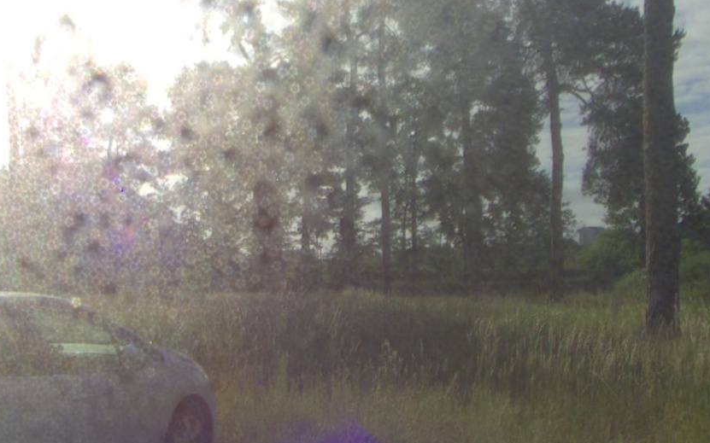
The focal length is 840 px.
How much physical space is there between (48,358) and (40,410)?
36 cm

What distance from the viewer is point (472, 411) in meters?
8.36

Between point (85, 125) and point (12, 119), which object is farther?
point (85, 125)

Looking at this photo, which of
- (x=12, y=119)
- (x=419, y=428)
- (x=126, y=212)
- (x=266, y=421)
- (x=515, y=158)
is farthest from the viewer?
(x=126, y=212)

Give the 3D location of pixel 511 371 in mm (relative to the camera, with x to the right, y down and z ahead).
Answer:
(1686, 1607, 9659)

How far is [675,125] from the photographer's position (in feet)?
47.7

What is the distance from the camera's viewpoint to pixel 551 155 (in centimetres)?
4613

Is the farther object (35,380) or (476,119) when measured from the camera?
(476,119)

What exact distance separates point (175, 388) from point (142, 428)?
490 mm

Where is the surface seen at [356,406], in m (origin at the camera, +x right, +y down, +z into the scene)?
(0.01, 1.59, 7.53)

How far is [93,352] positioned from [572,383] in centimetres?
448

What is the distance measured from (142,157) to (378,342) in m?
48.2

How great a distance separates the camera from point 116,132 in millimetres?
56396

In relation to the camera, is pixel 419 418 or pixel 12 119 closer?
pixel 419 418

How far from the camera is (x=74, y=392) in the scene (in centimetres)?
487

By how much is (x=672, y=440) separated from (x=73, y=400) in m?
4.45

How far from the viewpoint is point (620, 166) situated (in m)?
44.2

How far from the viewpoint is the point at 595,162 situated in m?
44.6

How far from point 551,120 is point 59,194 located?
35.4 metres

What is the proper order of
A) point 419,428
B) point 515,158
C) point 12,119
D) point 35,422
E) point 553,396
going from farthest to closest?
point 515,158, point 12,119, point 553,396, point 419,428, point 35,422

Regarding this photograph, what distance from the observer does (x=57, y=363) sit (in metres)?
4.82

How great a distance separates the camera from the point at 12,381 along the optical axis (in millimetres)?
4454

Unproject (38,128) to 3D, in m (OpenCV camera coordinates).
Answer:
(-23.16, -6.75, 59.31)
